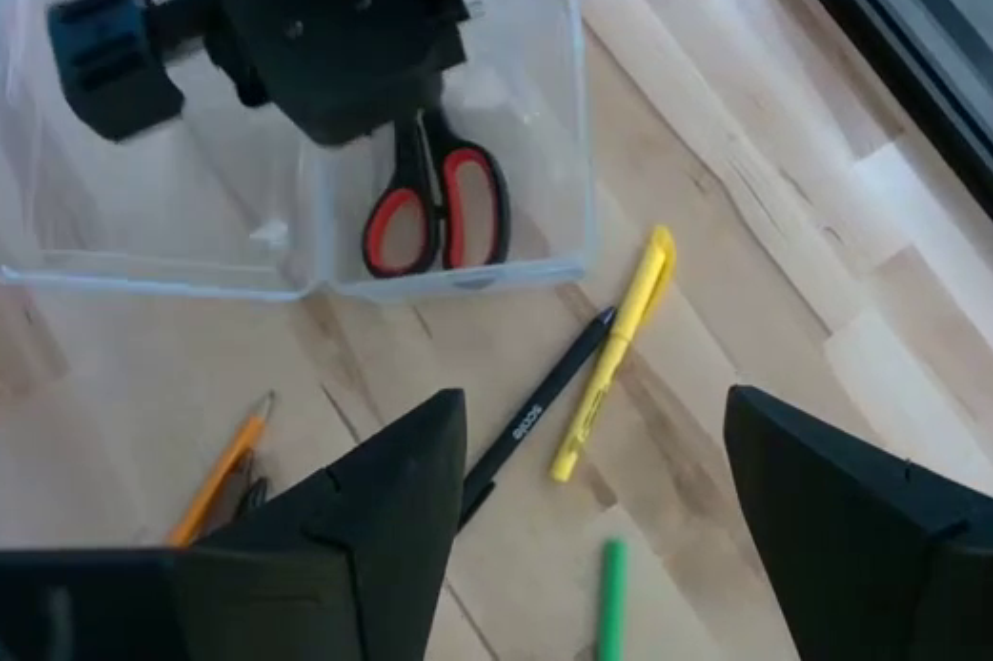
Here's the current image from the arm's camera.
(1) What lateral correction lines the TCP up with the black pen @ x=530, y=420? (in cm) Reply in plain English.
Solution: Relative to the jaws, the side-to-side position of the black pen @ x=530, y=420 is 2.0 cm left.
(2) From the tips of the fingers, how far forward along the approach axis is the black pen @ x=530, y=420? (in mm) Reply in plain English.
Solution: Looking down the gripper's axis, the fingertips are behind the black pen @ x=530, y=420 by 164 mm.
